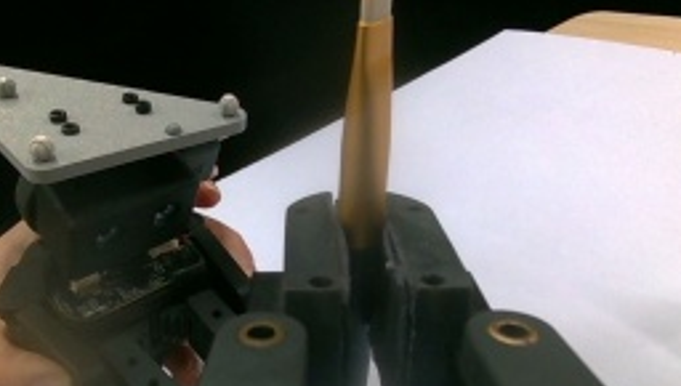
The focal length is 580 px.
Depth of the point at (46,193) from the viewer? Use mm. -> 147 mm
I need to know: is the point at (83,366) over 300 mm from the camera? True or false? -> false
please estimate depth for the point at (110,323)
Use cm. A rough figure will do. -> 16 cm
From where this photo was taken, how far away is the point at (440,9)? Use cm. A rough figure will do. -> 102 cm
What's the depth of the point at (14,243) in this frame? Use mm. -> 188 mm
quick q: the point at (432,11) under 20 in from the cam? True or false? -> false
